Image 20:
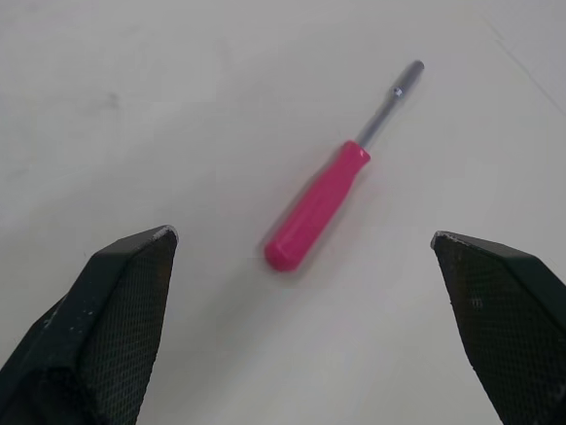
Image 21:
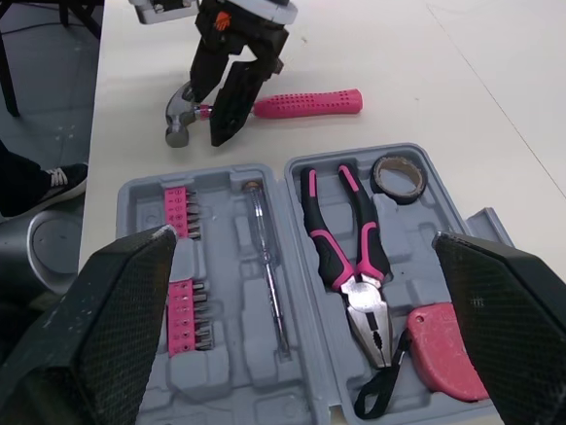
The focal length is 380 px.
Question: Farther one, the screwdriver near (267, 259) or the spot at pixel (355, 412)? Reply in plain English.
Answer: The farther one is the screwdriver near (267, 259).

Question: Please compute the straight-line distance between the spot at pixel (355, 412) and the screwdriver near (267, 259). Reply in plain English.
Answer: They're about 108 millimeters apart.

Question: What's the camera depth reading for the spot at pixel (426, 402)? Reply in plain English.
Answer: Estimated at 220 millimeters.

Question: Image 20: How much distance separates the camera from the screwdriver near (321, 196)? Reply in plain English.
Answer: Looks like 208 millimeters.

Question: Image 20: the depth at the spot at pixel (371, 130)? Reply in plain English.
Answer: 237 millimeters, roughly.

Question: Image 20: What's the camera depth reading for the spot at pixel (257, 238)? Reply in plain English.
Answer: Depth: 203 millimeters.

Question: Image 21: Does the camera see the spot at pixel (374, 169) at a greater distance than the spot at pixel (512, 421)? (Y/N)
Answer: Y

